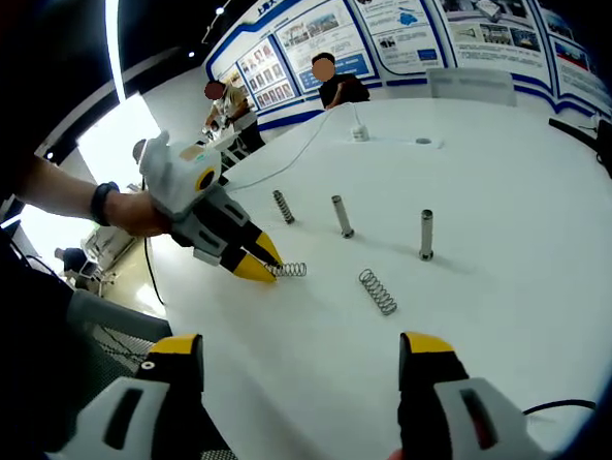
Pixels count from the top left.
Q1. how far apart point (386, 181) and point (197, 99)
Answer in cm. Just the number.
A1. 491

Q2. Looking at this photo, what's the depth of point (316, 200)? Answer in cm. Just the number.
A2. 38

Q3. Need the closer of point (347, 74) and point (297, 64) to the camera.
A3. point (347, 74)

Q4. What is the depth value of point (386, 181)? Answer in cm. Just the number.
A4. 34

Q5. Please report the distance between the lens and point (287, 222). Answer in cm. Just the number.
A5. 35

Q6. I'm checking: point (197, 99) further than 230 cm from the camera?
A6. Yes.

